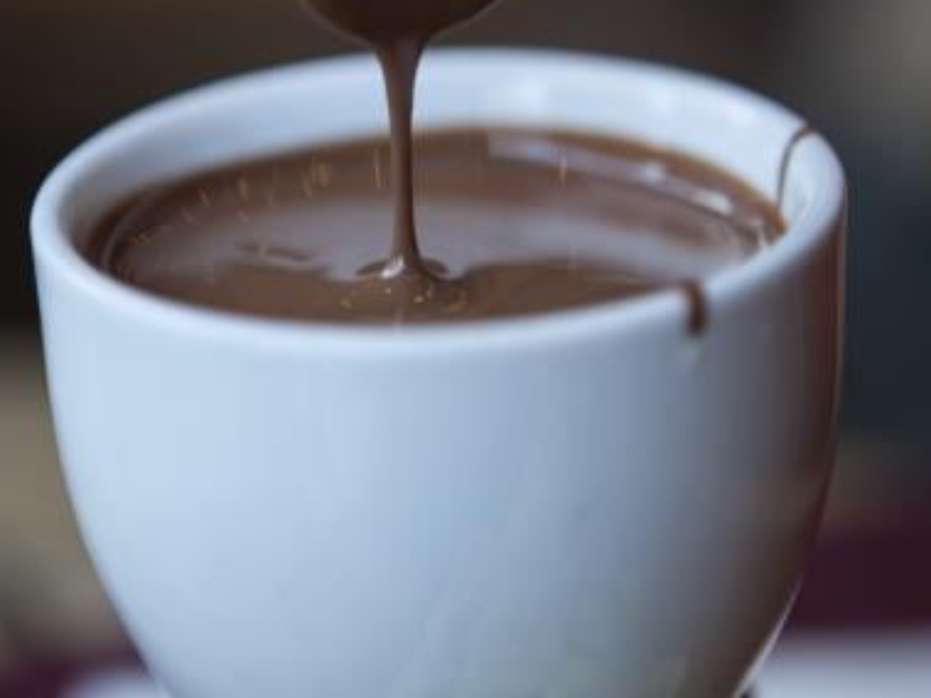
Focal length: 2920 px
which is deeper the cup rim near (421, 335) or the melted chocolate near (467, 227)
I think the melted chocolate.
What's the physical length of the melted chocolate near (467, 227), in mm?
Around 77 mm long.
